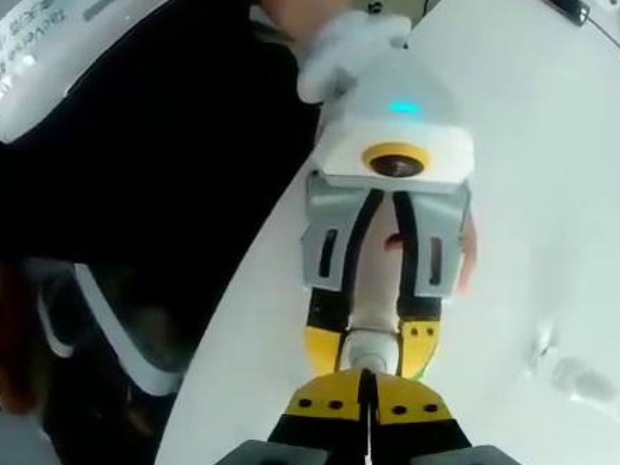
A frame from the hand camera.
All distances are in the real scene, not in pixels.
range the point at (383,423) to the point at (293,250): 17.5cm
the point at (189,381) distance from lens: 24.1cm
the point at (293,250) distance from lens: 23.6cm
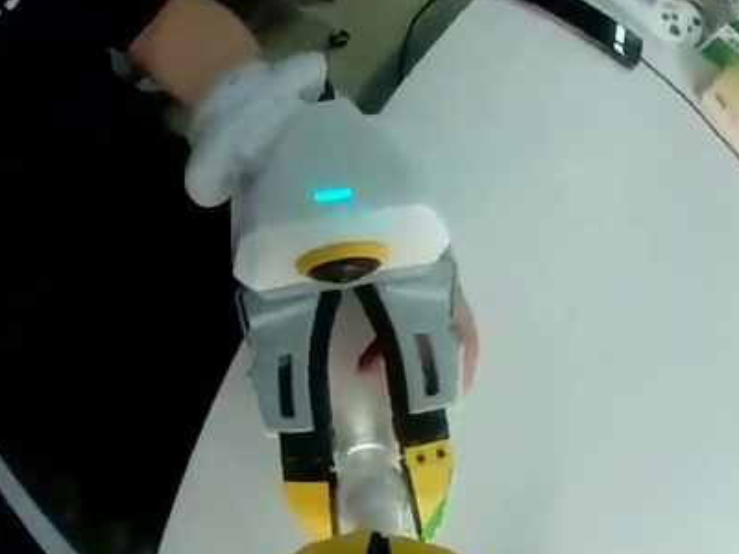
range the point at (558,71) to the point at (656,514): 38.8cm
the point at (656,514) distance from lens: 20.7cm
the point at (582,468) distance from lens: 21.7cm
